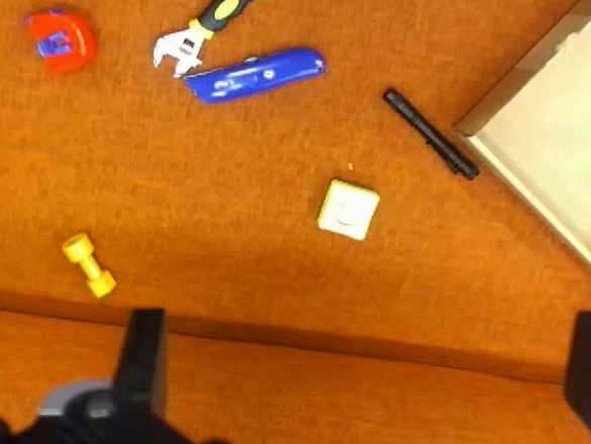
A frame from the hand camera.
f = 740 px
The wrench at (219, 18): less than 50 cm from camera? no
